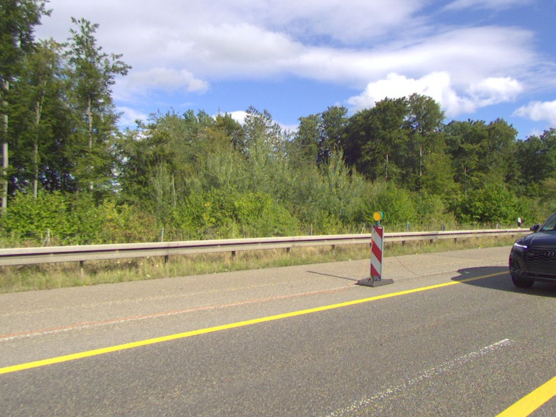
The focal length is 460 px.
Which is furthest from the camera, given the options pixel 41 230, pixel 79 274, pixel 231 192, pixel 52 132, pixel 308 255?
pixel 52 132

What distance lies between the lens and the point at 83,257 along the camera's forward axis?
9.35 meters

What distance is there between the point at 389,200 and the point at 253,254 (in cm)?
1840

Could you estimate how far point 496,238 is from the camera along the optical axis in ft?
71.7

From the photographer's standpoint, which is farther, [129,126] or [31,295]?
[129,126]

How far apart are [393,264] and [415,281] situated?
2.91 metres

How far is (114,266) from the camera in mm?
10392

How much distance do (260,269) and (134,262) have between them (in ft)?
9.80

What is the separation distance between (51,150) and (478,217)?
57.7 meters

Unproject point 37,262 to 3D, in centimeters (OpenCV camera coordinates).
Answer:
(-494, 108, 929)

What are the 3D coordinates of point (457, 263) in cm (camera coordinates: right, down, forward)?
(513, 152, 1309)

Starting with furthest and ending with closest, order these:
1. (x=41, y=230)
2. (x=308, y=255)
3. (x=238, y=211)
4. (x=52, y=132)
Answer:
(x=52, y=132) → (x=238, y=211) → (x=41, y=230) → (x=308, y=255)

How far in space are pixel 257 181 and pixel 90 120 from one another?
3298 cm

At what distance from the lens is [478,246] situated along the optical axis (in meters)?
19.7

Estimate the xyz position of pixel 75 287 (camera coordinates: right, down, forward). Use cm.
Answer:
(-379, 142, 844)

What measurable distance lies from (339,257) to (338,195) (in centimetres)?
2096

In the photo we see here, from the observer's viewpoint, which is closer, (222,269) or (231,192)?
(222,269)

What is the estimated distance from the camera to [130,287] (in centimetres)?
844

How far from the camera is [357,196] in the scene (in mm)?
37056

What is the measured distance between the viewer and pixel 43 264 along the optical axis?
9.49 metres

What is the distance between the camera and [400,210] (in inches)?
1121

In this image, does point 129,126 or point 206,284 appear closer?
point 206,284

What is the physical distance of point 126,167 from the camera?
4323 centimetres
